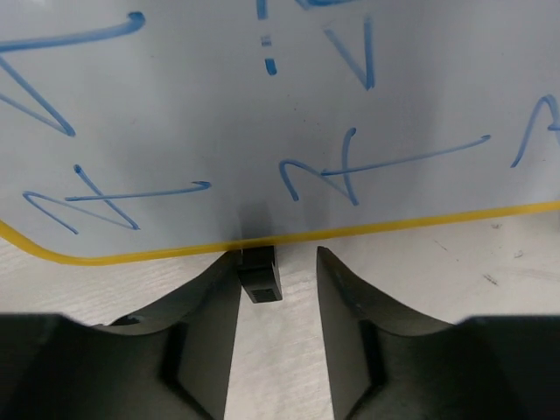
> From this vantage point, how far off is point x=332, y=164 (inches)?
4.0
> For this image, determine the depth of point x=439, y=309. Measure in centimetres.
17.3
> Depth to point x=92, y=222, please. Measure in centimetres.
11.4
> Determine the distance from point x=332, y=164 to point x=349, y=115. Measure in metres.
0.017
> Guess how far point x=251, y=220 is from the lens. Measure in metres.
0.120
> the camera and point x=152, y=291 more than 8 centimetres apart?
Yes
